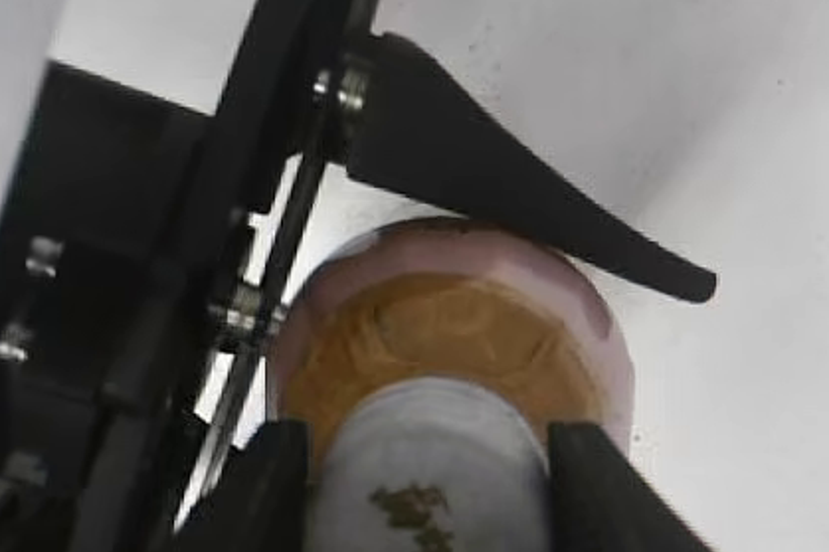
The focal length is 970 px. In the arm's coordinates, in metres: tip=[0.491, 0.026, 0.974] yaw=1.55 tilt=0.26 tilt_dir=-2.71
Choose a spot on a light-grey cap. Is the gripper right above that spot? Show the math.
Light-grey cap: at (422, 523)
Spot straight below the gripper: (432, 496)
Offset right in the picture ~ 0.000 m
Offset up in the picture ~ 0.004 m
Picture right, in the arm's axes = (cos(yaw), sin(yaw)) = (cos(1.55), sin(1.55)) = (0.021, 1.000)
Picture up, in the arm's axes = (-sin(yaw), cos(yaw)) = (-1.000, 0.021)
Move = offset right * picture right + offset up * picture up = 0.000 * (0.021, 1.000) + 0.004 * (-1.000, 0.021) = (-0.004, 0.000) m
New position = tip + move = (0.491, 0.026) + (-0.004, 0.000) = (0.487, 0.026) m
Length of the move = sqrt((-0.004)**2 + 0.000**2) = 0.004 m
Lined up (within 0.02 m)? 0.004 < 0.02, so yes
